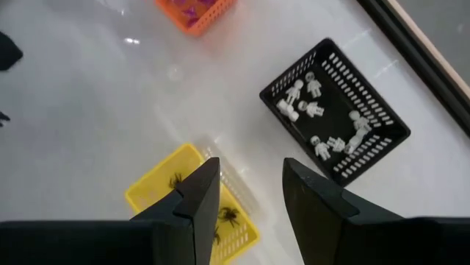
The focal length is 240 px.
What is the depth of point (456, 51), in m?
0.33
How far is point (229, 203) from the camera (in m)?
0.35
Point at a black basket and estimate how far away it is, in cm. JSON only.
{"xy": [334, 110], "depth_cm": 33.8}
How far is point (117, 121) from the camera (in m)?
0.37
